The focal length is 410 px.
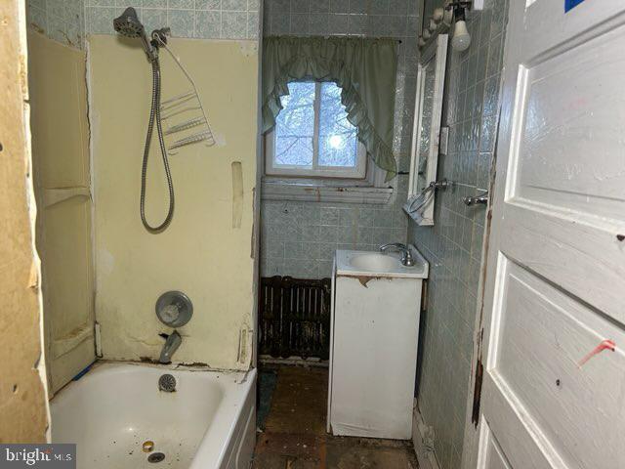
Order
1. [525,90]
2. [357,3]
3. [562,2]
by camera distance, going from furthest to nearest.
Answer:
[357,3] > [525,90] > [562,2]

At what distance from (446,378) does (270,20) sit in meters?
2.23

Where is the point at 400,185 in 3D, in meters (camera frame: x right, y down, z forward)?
(0.57, -0.32, 2.64)

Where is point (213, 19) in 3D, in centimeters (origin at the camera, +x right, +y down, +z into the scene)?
(-39, -85, 163)

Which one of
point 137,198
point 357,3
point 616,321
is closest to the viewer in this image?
point 616,321

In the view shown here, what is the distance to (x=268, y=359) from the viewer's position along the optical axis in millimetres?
2865

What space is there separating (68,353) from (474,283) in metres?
1.59

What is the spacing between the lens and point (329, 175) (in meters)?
2.77

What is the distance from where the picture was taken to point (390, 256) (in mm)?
2393

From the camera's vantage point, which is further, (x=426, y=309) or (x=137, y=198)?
(x=426, y=309)

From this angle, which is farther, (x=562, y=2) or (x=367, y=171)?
(x=367, y=171)

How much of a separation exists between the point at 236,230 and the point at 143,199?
0.40 metres

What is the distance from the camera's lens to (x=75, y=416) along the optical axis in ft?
5.29

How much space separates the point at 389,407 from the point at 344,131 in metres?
1.70

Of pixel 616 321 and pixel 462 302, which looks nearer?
pixel 616 321

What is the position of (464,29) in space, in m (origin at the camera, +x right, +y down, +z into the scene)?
(0.54, -0.73, 1.47)

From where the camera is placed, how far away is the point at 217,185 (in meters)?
1.73

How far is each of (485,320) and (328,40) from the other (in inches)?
80.6

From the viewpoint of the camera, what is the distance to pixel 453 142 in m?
1.69

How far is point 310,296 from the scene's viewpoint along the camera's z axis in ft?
9.02

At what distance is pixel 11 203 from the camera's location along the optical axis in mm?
443

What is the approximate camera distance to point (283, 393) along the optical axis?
8.29 feet

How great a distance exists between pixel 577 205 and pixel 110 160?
1.69 metres
